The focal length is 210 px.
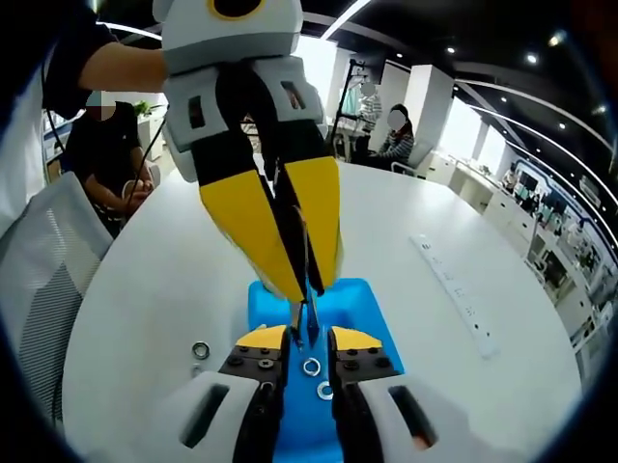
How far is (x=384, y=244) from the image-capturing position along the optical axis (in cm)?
35.9

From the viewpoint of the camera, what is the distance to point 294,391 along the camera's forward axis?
148 millimetres

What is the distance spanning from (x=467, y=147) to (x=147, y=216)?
223.37 inches

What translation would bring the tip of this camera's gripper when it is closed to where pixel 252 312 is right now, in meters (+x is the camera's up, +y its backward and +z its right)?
(-0.003, -0.036, -0.053)

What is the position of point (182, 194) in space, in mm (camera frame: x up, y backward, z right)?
(91, -378, -278)

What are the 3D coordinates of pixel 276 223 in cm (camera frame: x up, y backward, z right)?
(0.4, -6.7, -1.1)

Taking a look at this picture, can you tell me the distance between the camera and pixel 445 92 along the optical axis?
257.9 centimetres

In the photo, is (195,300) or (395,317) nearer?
(195,300)

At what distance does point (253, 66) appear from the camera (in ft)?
0.263

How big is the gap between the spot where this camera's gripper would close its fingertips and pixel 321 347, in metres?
0.085

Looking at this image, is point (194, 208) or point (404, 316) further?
point (194, 208)

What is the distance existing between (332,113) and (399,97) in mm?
1463

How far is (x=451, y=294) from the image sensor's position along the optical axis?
0.914 feet

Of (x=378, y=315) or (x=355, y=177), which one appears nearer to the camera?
(x=378, y=315)

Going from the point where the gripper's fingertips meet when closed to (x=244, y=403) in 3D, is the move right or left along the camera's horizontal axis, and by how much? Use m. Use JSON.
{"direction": "left", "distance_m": 0.023}

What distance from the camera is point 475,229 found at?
0.536 metres

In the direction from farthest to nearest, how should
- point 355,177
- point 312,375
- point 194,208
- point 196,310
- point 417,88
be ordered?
point 417,88 → point 355,177 → point 194,208 → point 196,310 → point 312,375

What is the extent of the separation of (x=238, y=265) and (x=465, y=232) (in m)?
0.613

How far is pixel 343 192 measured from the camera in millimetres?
508

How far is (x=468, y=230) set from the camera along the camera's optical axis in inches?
20.08

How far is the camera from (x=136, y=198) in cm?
55.2

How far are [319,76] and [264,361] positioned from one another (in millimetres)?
4167

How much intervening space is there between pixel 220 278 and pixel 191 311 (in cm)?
5.9

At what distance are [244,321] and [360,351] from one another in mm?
158

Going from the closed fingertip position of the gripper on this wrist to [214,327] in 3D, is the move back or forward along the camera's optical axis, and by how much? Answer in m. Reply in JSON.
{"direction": "forward", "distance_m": 0.059}

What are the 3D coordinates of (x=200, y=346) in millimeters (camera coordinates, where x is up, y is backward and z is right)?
(-112, -162, -111)

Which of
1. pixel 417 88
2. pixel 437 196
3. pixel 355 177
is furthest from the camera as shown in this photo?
pixel 417 88
